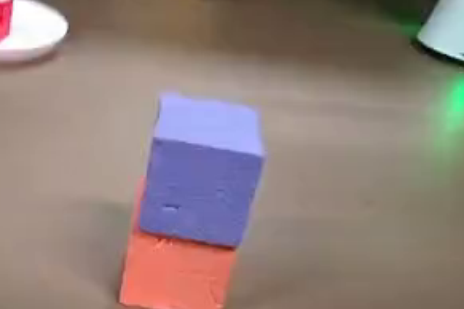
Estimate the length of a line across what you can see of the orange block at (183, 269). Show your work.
Real size ≈ 6.2 cm
Edge pixels: (127, 256), (228, 280)
Size in the image = √((228 - 127)² + (280 - 256)²) = 104 px
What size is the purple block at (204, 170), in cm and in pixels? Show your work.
Real size ≈ 8.1 cm
Edge pixels: (192, 239), (216, 102)
Size in the image = √((216 - 192)² + (239 - 102)²) = 139 px
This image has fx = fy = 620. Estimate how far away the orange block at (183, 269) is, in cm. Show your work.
Depth = focal length × real size / size in the image = 620 × 6.2 / 104 = 37.0 cm
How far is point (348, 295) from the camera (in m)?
0.430
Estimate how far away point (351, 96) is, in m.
0.759
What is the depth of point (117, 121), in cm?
59.1
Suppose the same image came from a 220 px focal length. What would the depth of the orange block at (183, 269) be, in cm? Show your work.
Depth = focal length × real size / size in the image = 220 × 6.2 / 104 = 13.1 cm
